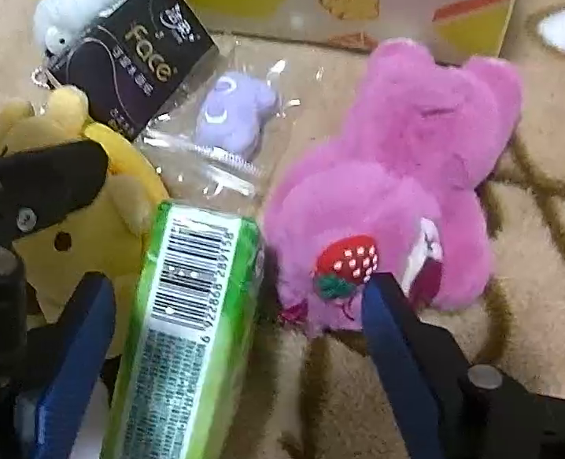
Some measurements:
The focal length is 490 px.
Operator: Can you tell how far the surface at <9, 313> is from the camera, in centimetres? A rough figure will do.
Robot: 6 centimetres
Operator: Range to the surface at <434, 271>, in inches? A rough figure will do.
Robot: 6 inches
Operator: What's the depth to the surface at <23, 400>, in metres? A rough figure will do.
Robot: 0.07 metres
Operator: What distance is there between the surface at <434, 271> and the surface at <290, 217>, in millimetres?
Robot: 47 millimetres
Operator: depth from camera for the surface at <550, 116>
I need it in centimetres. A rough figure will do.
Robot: 18 centimetres
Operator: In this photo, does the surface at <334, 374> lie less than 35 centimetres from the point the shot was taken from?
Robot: yes
